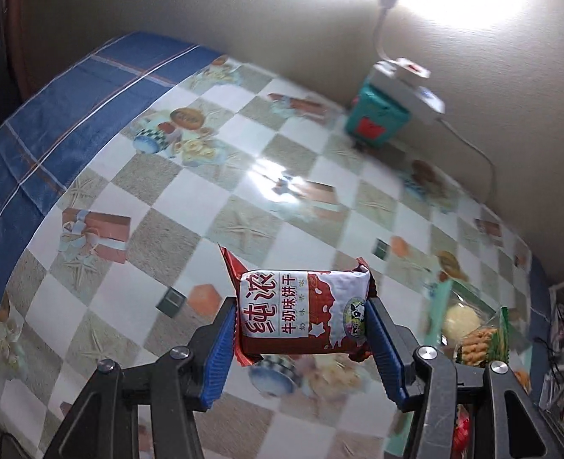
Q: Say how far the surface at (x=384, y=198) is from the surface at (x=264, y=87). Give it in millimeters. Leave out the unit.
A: 260
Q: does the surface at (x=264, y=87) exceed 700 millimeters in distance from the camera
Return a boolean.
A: False
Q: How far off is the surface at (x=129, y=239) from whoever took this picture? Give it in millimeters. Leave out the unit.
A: 225
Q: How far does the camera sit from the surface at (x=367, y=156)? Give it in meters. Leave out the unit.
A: 0.371
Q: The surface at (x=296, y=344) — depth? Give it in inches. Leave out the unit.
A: 3.9
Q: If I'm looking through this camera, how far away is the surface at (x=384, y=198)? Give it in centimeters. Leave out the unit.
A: 34.0
